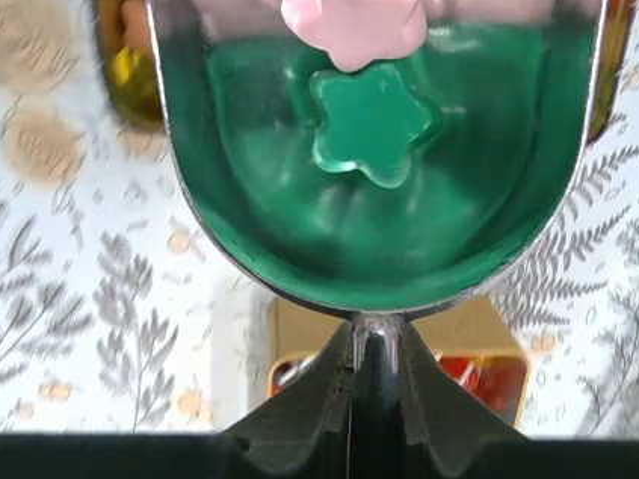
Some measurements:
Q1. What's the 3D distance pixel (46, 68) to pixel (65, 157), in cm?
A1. 3.4

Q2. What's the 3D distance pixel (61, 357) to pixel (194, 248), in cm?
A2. 8.4

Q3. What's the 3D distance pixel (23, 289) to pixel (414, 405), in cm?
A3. 22.8

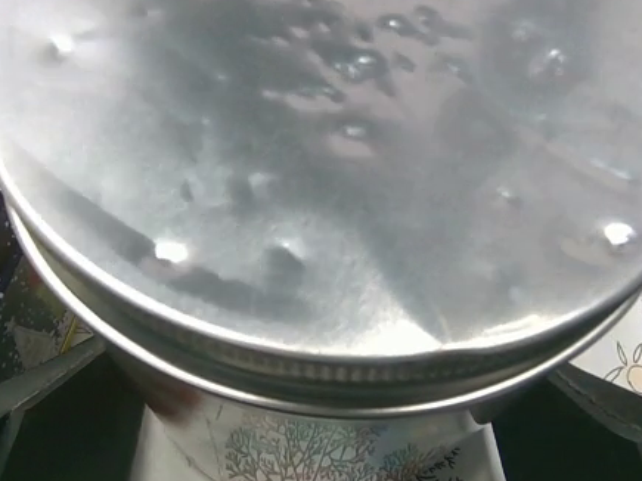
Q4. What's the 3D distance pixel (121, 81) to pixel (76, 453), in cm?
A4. 7.1

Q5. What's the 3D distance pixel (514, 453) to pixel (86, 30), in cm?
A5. 10.9

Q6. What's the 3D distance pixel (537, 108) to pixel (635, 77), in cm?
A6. 1.3

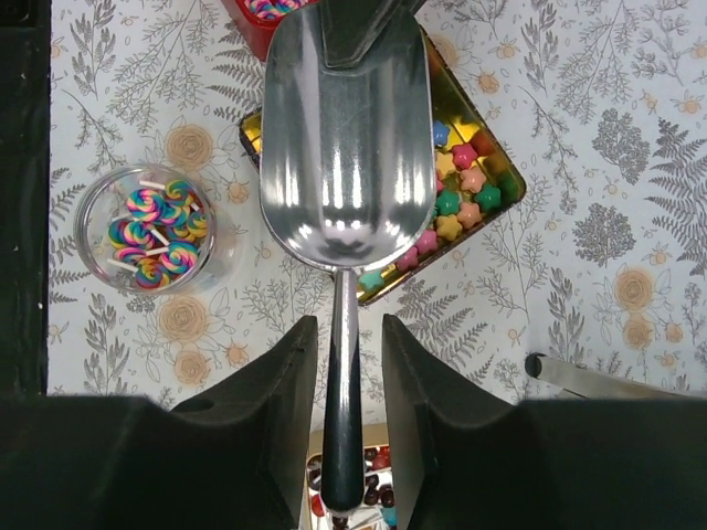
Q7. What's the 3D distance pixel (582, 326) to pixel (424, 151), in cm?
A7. 33.1

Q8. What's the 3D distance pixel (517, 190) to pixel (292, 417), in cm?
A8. 31.7

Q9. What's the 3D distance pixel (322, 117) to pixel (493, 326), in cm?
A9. 29.6

